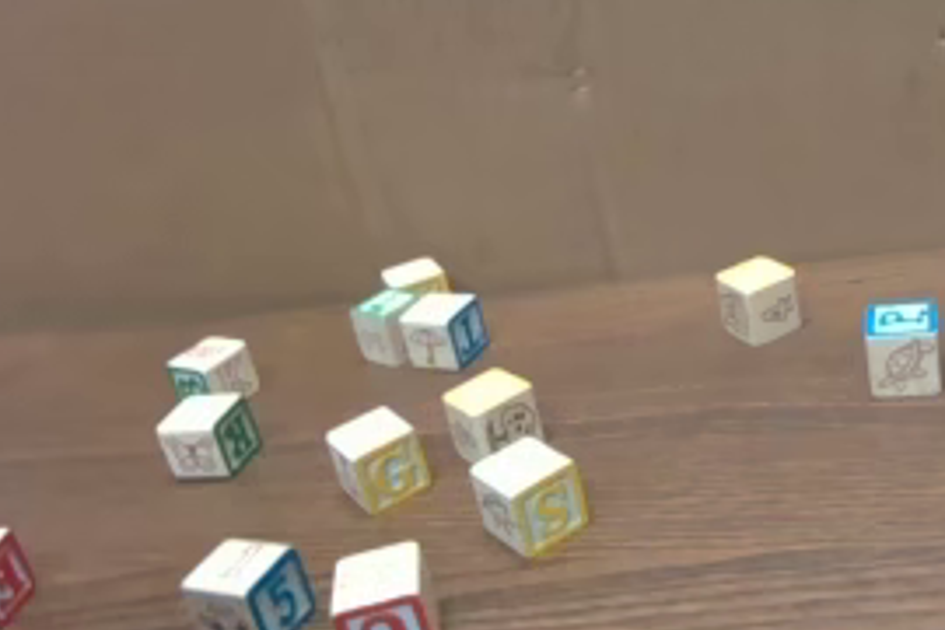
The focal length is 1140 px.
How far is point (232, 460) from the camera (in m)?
0.529
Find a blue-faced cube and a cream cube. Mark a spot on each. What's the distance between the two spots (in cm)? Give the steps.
Blue-faced cube: pixel (904, 320), depth ~ 48.2 cm
Cream cube: pixel (530, 495), depth ~ 42.3 cm
Gap across the image ~ 16.6 cm
Depth gap = 48.2 - 42.3 = 5.9 cm
Total distance = sqrt(gap across the image**2 + depth gap**2) = sqrt(16.6**2 + 5.9**2) = 17.6 cm
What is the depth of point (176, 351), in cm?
68.1
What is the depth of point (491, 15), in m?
0.608
